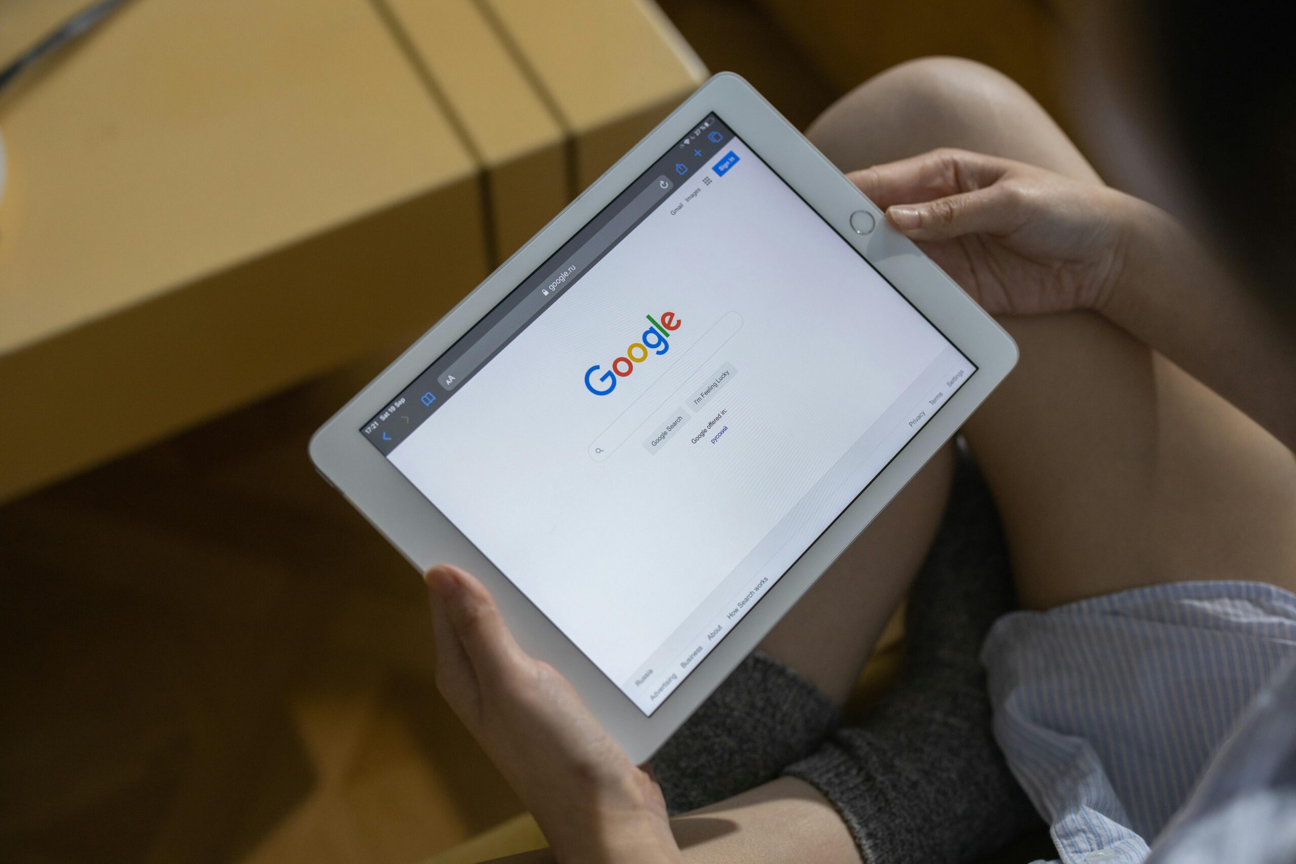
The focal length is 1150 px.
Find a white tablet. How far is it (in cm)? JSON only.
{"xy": [669, 411], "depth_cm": 49.9}
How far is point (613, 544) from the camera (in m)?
0.49
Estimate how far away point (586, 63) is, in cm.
69.0
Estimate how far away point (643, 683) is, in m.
0.48
